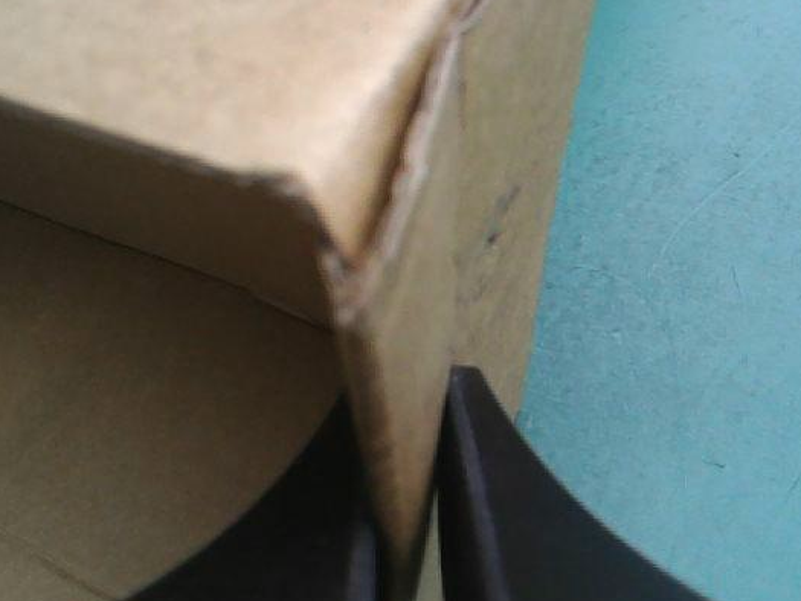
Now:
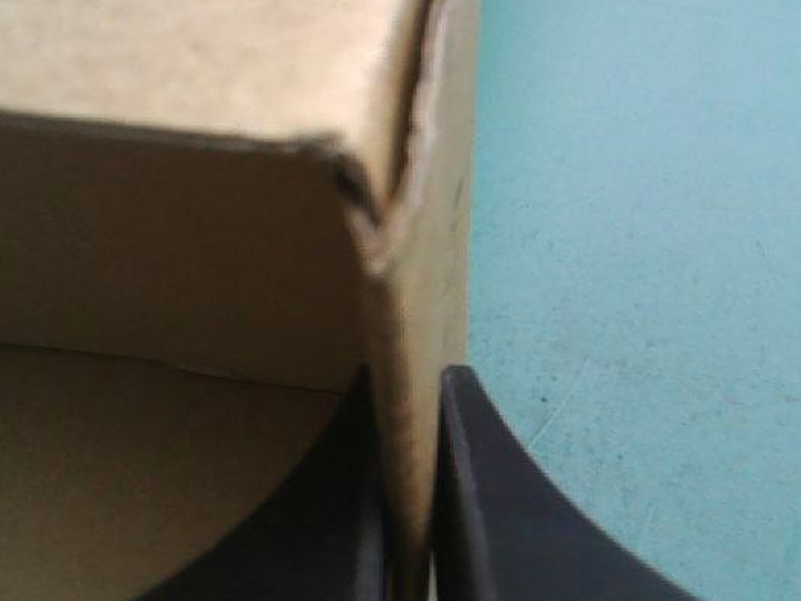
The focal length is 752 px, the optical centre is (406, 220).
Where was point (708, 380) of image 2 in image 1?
out of view
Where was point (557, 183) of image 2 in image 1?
out of view
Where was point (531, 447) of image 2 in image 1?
[720, 190]
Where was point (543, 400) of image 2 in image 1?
[736, 155]
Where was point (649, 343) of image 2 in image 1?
out of view
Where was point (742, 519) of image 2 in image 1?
out of view
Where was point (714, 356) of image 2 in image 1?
out of view
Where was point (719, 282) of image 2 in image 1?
out of view
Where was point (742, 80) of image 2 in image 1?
out of view
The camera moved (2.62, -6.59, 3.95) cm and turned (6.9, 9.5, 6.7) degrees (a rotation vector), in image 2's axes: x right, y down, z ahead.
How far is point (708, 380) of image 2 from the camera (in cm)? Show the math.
In image 1: out of view, so can't triangulate
Estimated depth ≈ 27.7 cm
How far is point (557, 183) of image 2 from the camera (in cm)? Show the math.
In image 1: out of view, so can't triangulate
Estimated depth ≈ 34.1 cm
